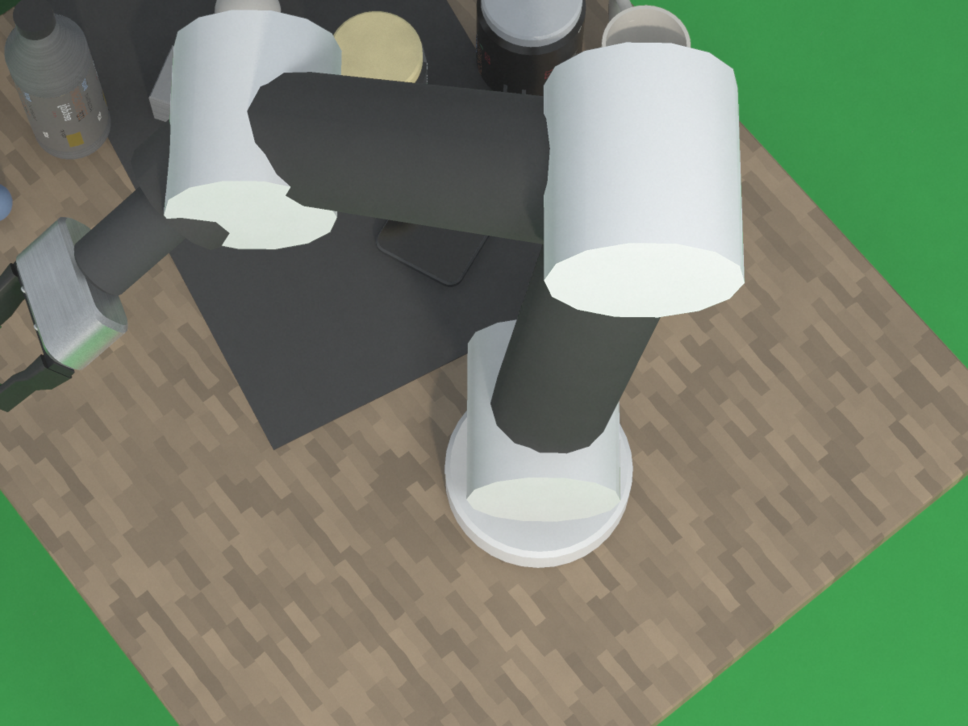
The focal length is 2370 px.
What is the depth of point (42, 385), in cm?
157.0
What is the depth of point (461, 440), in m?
1.81
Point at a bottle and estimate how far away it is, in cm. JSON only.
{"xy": [56, 81], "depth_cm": 180.2}
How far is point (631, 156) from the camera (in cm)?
126.2
